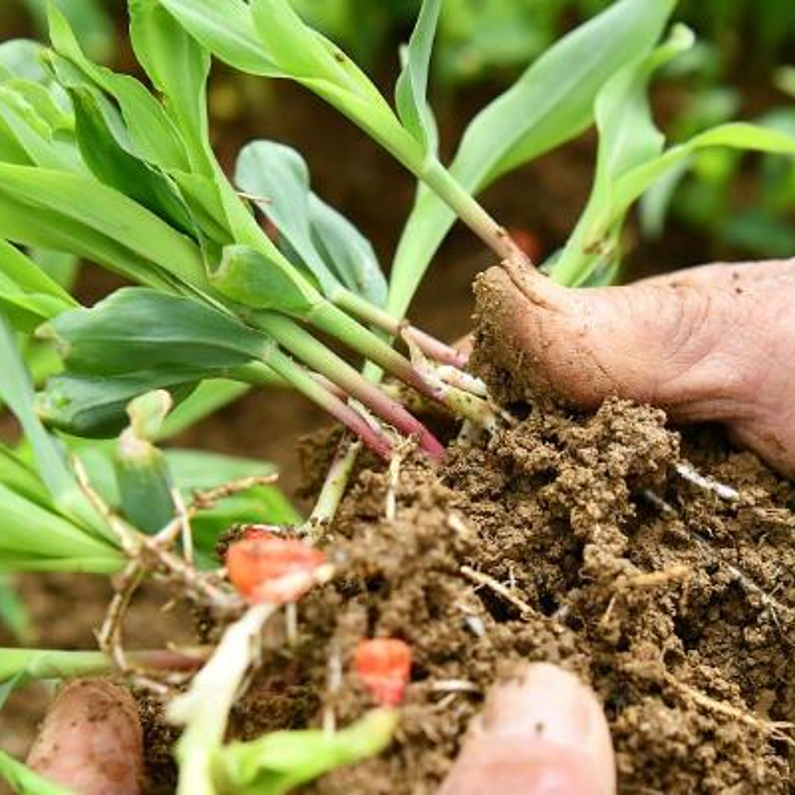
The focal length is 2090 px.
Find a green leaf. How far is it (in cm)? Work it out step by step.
Pixel: (152, 334)
Opposite edges: (44, 332), (269, 338)
Apparent size = √((269 - 44)² + (338 - 332)²) = 225 px
Physical size ≈ 4.3 cm
Depth = focal length × physical size / apparent size = 2090 × 4.3 / 225 = 39.9 cm
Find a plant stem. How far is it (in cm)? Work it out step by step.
Pixel: (348, 380)
Opposite edges: (257, 315), (444, 454)
Apparent size = √((444 - 257)² + (454 - 315)²) = 233 px
Physical size ≈ 4.7 cm
Depth = focal length × physical size / apparent size = 2090 × 4.7 / 233 = 42.2 cm
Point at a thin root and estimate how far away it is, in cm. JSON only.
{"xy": [736, 712], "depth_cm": 39.2}
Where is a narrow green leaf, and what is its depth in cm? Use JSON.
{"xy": [0, 368], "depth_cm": 37.5}
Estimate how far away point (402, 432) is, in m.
0.430
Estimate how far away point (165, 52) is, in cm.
41.7
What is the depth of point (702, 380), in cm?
43.5
